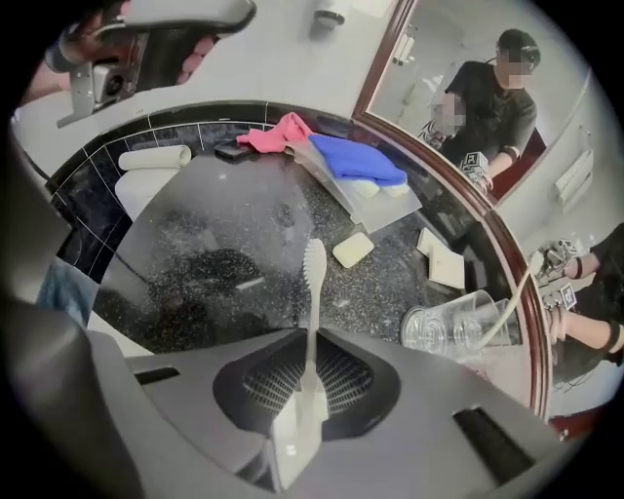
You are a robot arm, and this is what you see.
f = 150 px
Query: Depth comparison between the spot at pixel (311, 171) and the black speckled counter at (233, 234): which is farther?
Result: spot at pixel (311, 171)
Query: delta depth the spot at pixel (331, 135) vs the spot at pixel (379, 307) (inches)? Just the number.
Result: 7.4
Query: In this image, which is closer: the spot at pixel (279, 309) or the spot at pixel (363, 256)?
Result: spot at pixel (279, 309)
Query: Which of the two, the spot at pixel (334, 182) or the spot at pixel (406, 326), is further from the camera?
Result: spot at pixel (334, 182)
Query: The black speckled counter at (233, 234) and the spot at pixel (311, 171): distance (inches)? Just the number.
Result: 7.6
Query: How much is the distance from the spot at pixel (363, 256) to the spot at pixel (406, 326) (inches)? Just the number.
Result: 4.1
